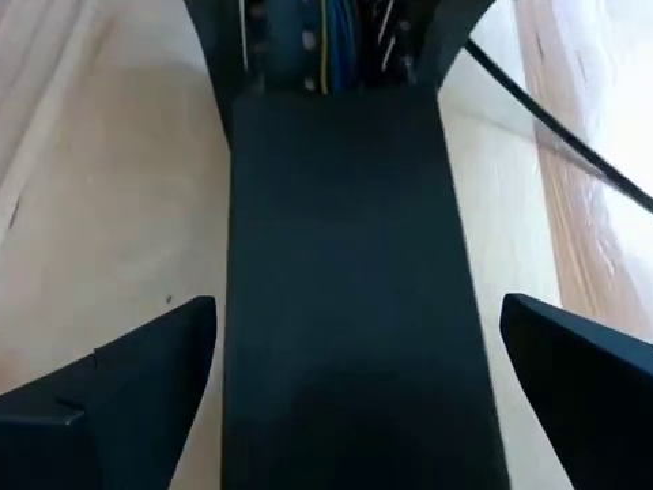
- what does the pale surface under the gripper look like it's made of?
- light-coloured wood
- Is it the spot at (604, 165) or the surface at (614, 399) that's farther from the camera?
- Probably the spot at (604, 165).
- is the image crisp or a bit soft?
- a bit soft and blurry
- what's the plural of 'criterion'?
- criteria
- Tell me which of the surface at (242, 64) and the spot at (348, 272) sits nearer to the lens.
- It looks like the spot at (348, 272) is nearer.
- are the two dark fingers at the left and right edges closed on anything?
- no, they look open with nothing gripped between them
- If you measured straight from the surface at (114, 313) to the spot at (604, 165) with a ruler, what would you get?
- Roughly 0.188 meters in a straight line.
